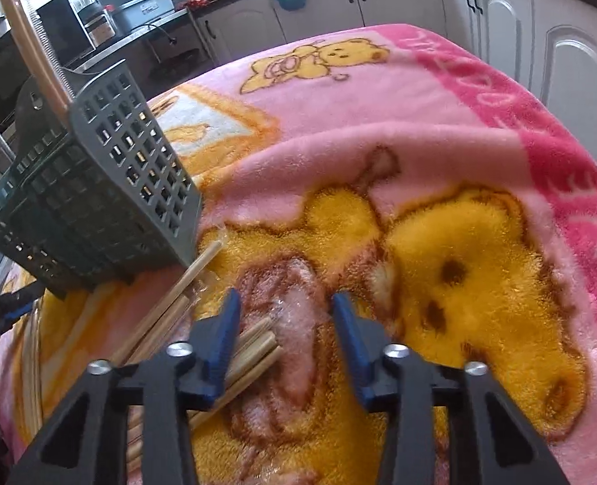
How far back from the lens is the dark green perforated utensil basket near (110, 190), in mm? 110
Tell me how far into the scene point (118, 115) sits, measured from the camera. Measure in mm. 112
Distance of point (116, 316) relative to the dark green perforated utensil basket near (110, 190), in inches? 3.9
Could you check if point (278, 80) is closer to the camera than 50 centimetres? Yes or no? Yes
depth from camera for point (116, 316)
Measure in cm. 15.9
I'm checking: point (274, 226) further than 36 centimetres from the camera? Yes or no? No
